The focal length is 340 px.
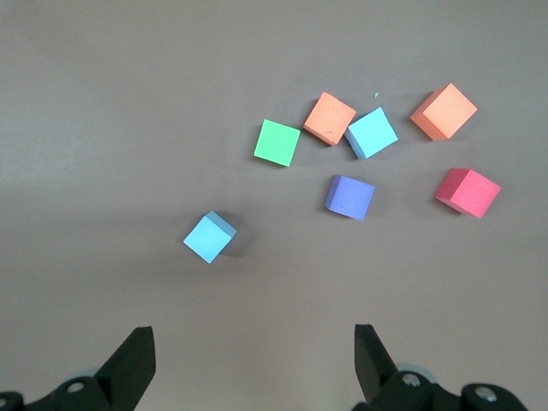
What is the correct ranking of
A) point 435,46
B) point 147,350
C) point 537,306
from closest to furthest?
point 147,350
point 435,46
point 537,306

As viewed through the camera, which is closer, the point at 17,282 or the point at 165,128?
the point at 165,128

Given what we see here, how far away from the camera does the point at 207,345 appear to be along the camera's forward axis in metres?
0.658

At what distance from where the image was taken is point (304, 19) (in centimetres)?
57.3

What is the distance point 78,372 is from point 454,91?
0.853 metres

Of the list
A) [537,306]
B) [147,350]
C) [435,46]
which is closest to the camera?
[147,350]

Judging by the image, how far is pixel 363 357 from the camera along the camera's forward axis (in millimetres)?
135

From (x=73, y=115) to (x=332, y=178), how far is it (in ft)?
1.563

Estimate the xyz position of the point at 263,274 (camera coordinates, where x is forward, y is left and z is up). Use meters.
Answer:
(0.635, 0.020, -0.130)

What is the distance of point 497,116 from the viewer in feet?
1.917

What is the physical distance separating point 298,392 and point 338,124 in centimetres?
51.8

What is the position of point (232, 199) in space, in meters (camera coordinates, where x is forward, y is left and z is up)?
(0.618, 0.075, 0.011)

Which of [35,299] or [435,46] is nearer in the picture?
[435,46]

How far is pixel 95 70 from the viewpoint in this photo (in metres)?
0.593

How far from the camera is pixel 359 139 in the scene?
54.1 cm

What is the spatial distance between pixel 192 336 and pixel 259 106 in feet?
1.482

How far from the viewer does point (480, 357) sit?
25.38 inches

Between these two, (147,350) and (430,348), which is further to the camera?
(430,348)

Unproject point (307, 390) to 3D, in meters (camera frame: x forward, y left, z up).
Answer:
(0.665, -0.066, -0.367)

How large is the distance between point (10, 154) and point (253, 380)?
2.038 feet

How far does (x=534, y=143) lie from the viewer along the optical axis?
0.588 metres

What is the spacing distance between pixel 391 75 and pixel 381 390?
1.906ft

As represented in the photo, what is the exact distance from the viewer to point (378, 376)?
114 millimetres
